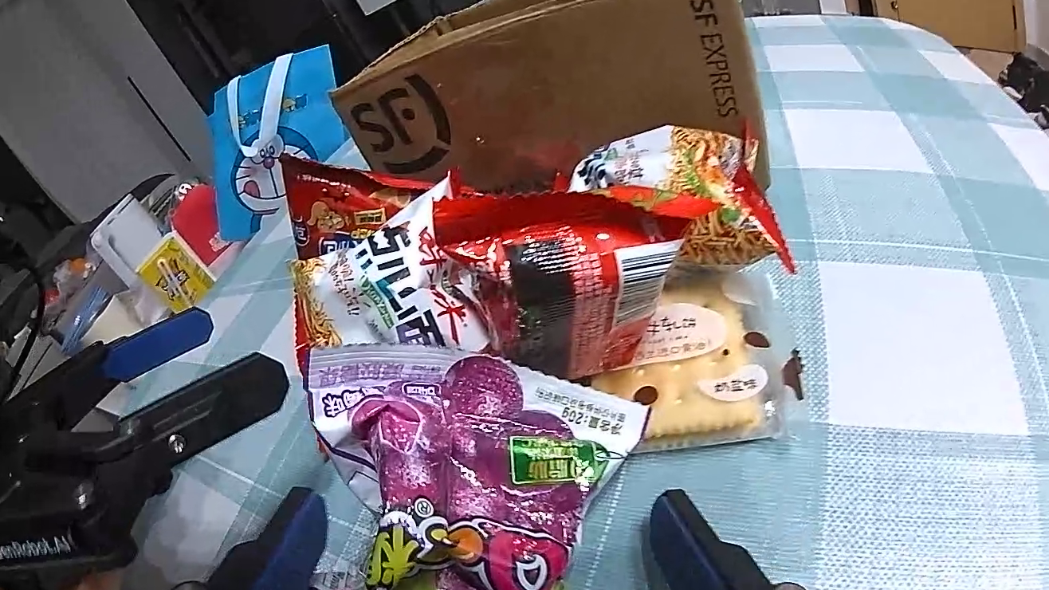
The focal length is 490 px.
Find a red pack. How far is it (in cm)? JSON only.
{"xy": [563, 273], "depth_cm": 11.9}
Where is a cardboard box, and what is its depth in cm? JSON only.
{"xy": [514, 86], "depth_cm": 20.3}
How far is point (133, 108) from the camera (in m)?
2.430
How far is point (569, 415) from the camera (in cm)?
13.5
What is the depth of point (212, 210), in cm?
83.2
